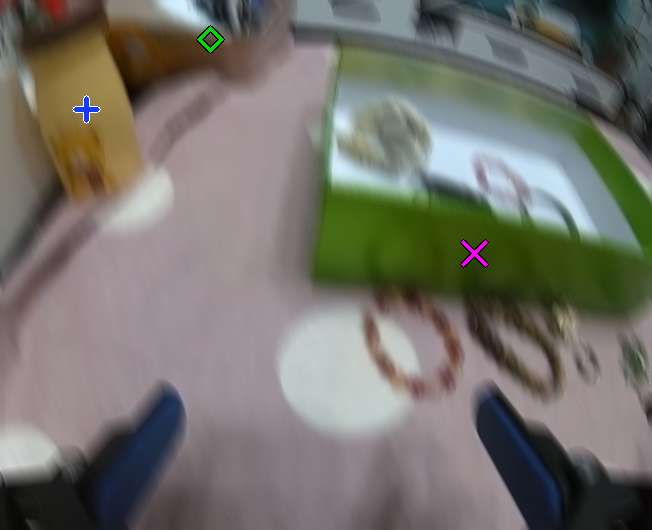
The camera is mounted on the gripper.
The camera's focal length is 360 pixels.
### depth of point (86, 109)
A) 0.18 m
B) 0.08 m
A

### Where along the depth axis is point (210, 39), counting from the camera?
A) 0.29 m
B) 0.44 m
A

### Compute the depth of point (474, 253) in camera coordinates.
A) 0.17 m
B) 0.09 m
A

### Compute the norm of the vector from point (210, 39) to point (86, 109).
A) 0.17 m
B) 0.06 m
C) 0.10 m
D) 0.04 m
A

